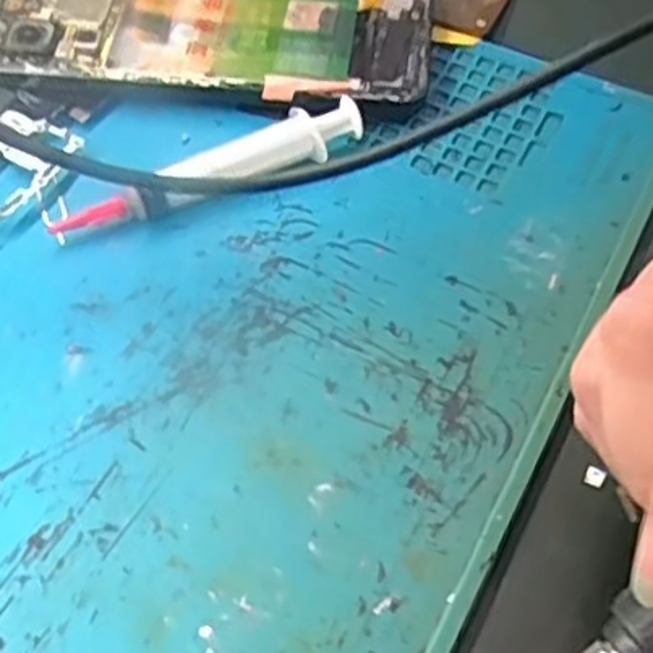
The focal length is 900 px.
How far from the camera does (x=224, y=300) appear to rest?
275mm

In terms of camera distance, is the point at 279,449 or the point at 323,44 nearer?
the point at 279,449

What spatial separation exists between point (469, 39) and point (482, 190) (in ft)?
0.24

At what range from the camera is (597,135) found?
1.025 feet

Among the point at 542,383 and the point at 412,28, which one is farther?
the point at 412,28

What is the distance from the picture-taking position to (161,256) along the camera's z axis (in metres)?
0.28

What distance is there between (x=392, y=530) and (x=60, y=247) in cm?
13.9

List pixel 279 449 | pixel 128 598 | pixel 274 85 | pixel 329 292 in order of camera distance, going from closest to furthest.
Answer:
pixel 128 598
pixel 279 449
pixel 329 292
pixel 274 85

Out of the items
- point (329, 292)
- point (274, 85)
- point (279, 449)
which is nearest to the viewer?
point (279, 449)

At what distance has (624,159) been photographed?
0.30 m

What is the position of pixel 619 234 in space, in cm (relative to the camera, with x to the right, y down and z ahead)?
(9.2, -2.9, 28.7)

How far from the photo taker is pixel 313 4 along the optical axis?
1.115 ft

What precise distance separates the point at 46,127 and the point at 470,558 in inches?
7.89

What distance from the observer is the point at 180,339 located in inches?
10.51

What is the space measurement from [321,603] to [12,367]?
114 mm

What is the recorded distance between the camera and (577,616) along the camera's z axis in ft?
0.74

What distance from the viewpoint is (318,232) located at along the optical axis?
290 mm

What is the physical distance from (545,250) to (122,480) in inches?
5.74

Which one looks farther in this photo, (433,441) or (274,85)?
(274,85)

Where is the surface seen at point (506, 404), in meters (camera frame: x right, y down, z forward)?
(0.051, 0.022, 0.254)

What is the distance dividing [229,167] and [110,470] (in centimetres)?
10.5

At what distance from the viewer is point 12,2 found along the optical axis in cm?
33.6

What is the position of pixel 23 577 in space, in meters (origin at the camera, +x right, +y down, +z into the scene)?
(-0.077, 0.064, 0.227)
